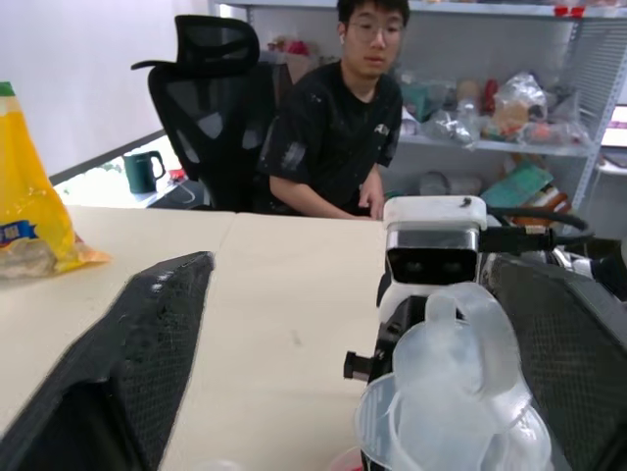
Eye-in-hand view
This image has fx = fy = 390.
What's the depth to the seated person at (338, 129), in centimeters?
Roughly 100 cm from the viewpoint.
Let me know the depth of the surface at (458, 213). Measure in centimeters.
Estimated at 18 cm.
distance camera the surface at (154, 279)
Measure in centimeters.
I'd say 8 cm.
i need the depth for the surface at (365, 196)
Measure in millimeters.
The depth is 1136 mm.
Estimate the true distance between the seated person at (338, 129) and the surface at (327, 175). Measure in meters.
Somewhere around 0.13 m.
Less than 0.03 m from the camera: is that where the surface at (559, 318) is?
no
